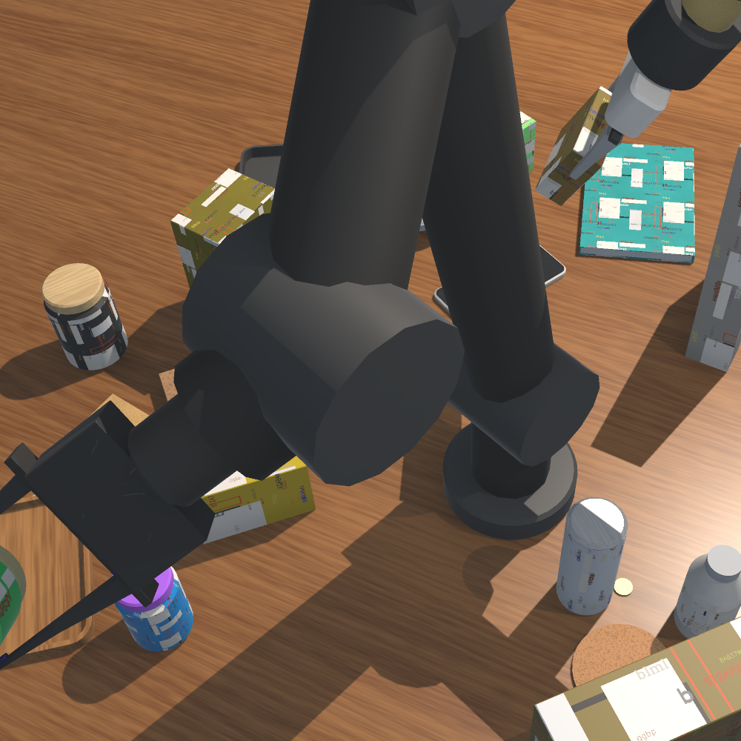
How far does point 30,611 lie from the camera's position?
3.464 feet

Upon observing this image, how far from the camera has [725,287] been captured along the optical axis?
1.098 metres

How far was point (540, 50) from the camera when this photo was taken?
62.16 inches

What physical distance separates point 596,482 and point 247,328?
0.658 m

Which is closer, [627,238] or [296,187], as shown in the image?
[296,187]

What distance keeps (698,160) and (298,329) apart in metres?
1.032

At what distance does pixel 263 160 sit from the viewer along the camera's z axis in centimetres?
146.1

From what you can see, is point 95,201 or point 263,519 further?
point 95,201

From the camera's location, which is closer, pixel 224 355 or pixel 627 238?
pixel 224 355

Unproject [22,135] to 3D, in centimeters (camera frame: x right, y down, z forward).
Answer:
(-49.9, -33.8, 153.6)

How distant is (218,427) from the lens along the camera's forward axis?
1.799ft

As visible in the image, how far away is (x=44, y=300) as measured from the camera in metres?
1.171

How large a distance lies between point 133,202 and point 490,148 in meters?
0.864

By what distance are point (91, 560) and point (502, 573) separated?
41.4 centimetres

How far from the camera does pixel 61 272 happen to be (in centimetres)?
119.4

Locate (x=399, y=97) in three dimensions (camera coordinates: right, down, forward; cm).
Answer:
(1.4, -13.4, 52.5)

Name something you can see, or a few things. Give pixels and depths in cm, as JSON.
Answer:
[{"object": "can", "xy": [590, 555], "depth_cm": 92.4}, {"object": "bottle", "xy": [710, 591], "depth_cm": 92.9}]

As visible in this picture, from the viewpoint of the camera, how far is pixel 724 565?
917mm
